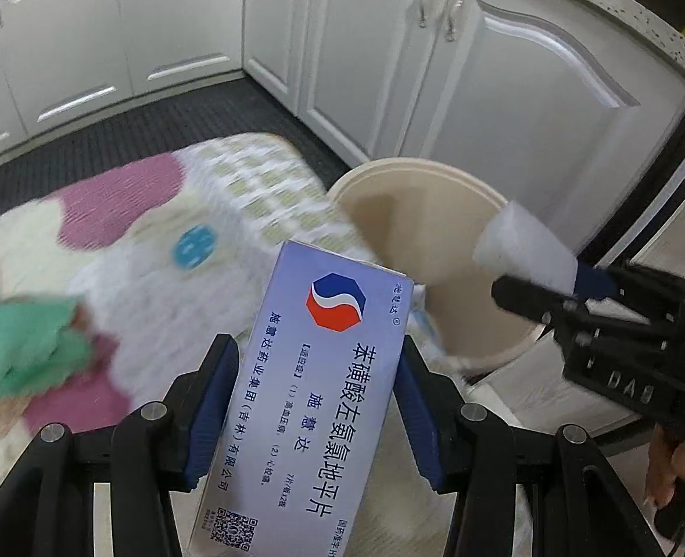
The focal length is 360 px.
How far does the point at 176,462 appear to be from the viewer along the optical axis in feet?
0.20

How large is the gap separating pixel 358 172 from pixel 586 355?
318mm

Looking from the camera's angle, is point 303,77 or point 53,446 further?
point 303,77

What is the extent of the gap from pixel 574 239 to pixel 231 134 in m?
1.04

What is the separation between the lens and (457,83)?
576 millimetres

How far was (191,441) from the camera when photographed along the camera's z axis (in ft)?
0.23

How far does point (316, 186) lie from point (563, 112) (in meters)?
0.45

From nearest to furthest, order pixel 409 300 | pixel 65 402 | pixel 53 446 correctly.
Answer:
pixel 53 446 < pixel 409 300 < pixel 65 402

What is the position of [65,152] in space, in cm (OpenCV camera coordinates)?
(-97.2, -43.6, 92.5)

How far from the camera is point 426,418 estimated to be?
3.15 inches

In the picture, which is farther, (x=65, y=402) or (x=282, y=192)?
(x=282, y=192)

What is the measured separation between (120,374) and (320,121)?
99.5cm

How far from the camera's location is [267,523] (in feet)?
0.26

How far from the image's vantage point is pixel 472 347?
0.47m

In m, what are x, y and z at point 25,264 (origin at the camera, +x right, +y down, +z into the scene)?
(-0.227, -0.006, 0.183)

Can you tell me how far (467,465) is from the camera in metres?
0.07

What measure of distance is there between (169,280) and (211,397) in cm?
14.2

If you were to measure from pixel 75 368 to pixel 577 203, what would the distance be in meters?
0.66

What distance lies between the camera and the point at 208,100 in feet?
3.87

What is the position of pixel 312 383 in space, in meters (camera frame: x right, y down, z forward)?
(-0.008, 0.030, 0.098)

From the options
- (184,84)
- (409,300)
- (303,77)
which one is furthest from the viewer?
(184,84)

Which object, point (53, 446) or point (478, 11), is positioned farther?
point (478, 11)

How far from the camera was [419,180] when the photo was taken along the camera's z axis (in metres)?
0.43
